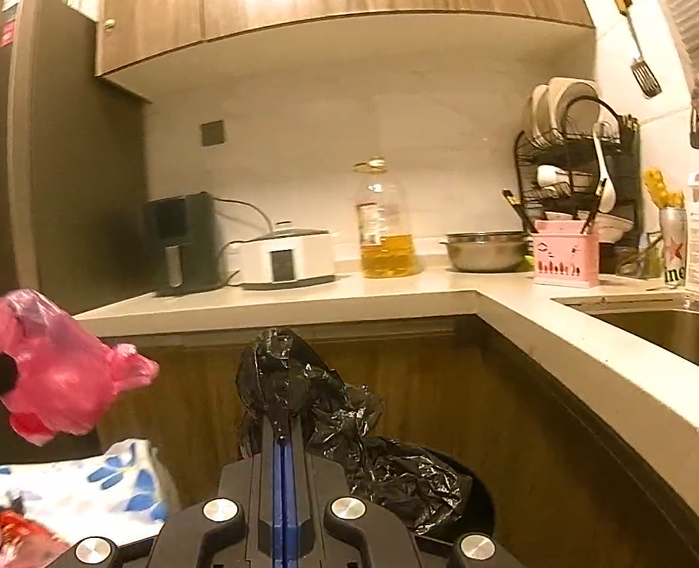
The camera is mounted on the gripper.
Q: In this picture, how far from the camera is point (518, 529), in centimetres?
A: Depth: 52.2 centimetres.
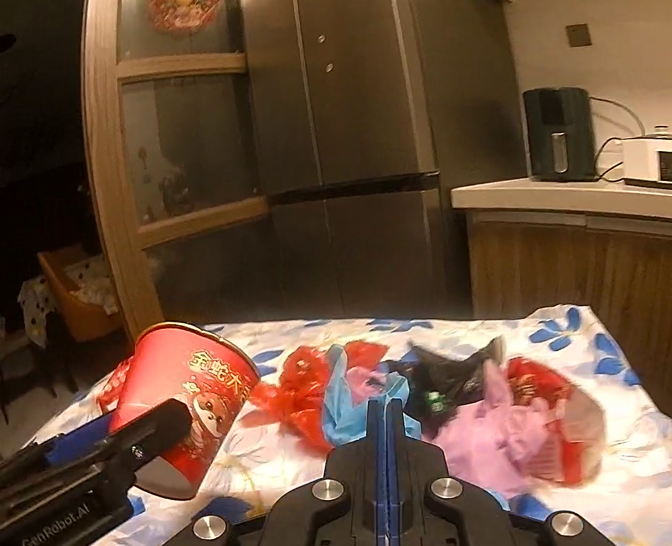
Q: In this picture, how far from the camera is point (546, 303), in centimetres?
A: Depth: 83.8 centimetres.
